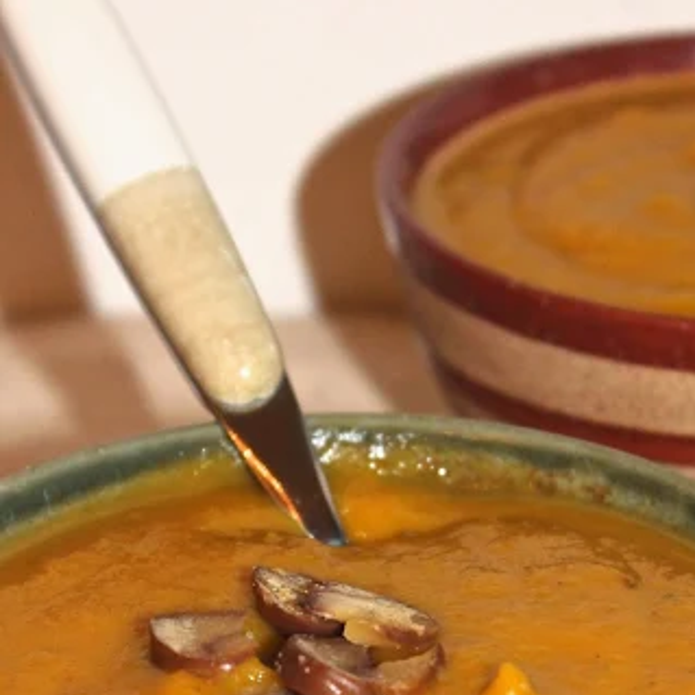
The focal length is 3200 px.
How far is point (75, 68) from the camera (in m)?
0.496
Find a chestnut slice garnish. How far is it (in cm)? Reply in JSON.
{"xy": [340, 611], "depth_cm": 44.5}
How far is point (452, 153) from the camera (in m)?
0.649
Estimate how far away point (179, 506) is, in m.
0.492
